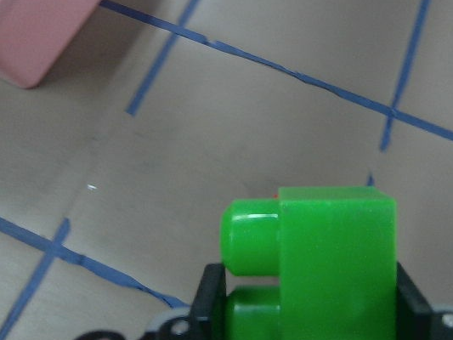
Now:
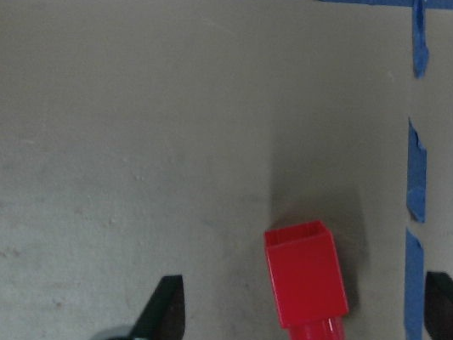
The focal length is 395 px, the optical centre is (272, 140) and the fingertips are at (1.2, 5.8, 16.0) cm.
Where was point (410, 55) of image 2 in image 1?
[379, 139]
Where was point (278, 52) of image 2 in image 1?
[312, 115]
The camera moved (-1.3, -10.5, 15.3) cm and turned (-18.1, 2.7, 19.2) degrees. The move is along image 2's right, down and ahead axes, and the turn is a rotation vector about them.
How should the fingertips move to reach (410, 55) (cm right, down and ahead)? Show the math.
In image 1: (379, 139)
Lens distortion: small
Without the rotation = (379, 139) rotated by (18.1, -2.7, -19.2) degrees = (338, -22)
Disparity in y = -22 - 55 = -77 px
Pixels from centre = -22 - 140 = -162 px
Depth = (focal length × move down - pixels from centre × move ahead) / disparity = (395 × (-10.5) - (-162) × 15.3) / (-77) = (-4147.5 - (-2478.6)) / (-77) = -1668.9 / (-77) = 21.7 cm
Right of the camera = (x - centre x) × depth / focal length = (410 - 272) × 21.7 / 395 = 7.6 cm
Down from the camera = (y - centre y) × depth / focal length = (55 - 140) × 21.7 / 395 = -4.7 cm
From the fingertips = (right, down, depth) - fingertips = (7.6, -4.7, 21.7) - (1.2, 5.8, 16.0) = (6.4, -10.5, 5.7) cm
Between the fingers? no
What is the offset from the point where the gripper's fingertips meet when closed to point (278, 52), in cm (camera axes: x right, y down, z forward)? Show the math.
In image 1: (312, 115)
Lens distortion: small
Without the rotation = (312, 115) rotated by (18.1, -2.7, -19.2) degrees = (263, -25)
Disparity in y = -25 - 52 = -77 px
Pixels from centre = -25 - 140 = -165 px
Depth = (focal length × move down - pixels from centre × move ahead) / disparity = (395 × (-10.5) - (-165) × 15.3) / (-77) = (-4147.5 - (-2524.5)) / (-77) = -1623 / (-77) = 21.1 cm
Right of the camera = (x - centre x) × depth / focal length = (278 - 272) × 21.1 / 395 = 0.3 cm
Down from the camera = (y - centre y) × depth / focal length = (52 - 140) × 21.1 / 395 = -4.7 cm
From the fingertips = (right, down, depth) - fingertips = (0.3, -4.7, 21.1) - (1.2, 5.8, 16.0) = (-0.9, -10.5, 5.1) cm
Between the fingers? no
